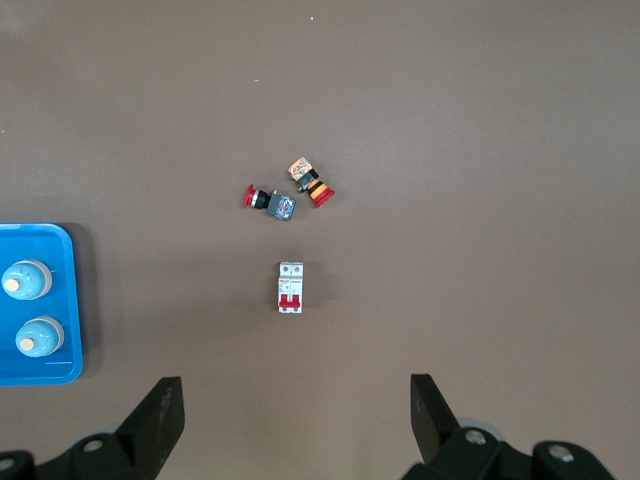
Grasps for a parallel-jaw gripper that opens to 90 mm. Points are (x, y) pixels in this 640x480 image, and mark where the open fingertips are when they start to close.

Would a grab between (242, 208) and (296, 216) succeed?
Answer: Yes

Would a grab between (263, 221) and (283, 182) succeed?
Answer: Yes

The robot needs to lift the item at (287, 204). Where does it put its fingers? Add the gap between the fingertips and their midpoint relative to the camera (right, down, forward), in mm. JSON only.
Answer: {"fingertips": [[266, 218], [276, 186]], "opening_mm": 55, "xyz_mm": [-82, -62, 620]}

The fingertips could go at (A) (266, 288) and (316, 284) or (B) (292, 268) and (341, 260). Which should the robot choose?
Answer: A

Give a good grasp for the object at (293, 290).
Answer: [[273, 286], [308, 286]]

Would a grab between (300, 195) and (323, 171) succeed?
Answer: Yes

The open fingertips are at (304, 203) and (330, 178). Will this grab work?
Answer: Yes

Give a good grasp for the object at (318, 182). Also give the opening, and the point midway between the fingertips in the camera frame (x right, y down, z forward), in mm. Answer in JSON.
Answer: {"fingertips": [[297, 194], [323, 171]], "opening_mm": 55, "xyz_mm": [-19, -94, 618]}

